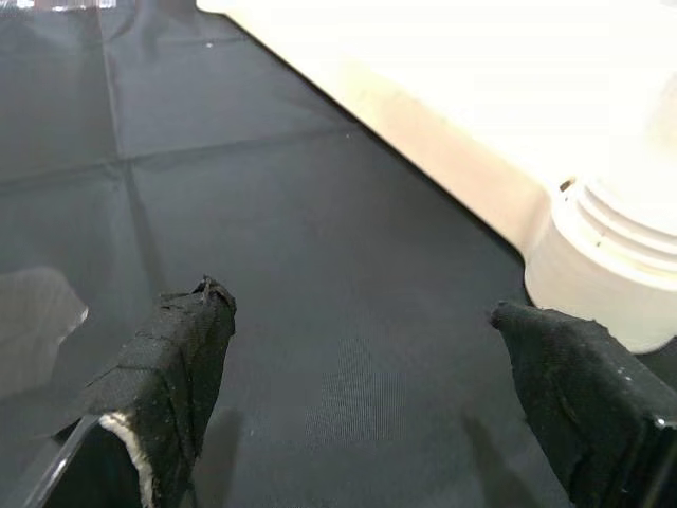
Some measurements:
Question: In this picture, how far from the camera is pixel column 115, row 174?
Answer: I'd say 9.3 in.

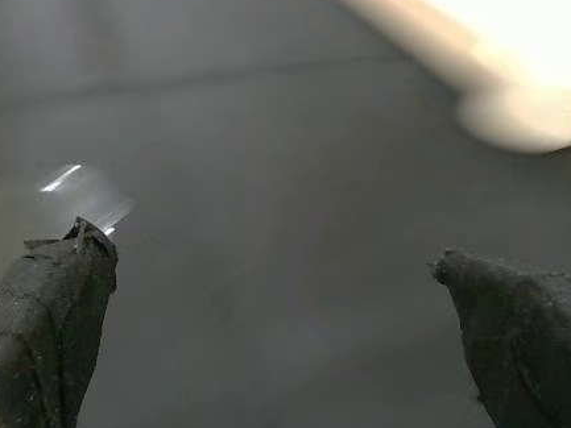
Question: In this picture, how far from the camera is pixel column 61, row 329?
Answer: I'd say 2.9 in.

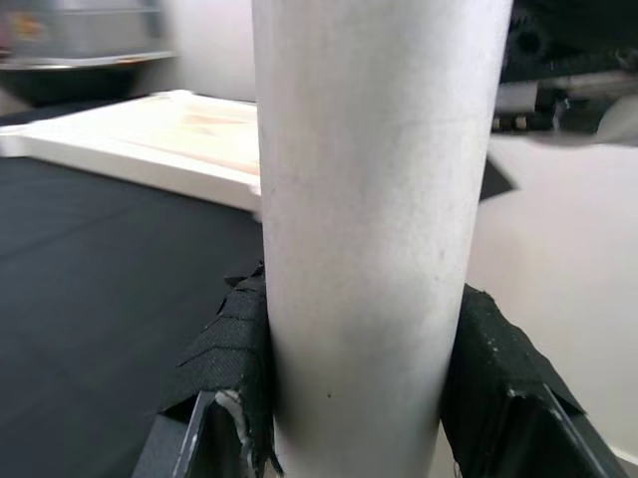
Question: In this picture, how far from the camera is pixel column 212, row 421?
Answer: I'd say 2.3 in.

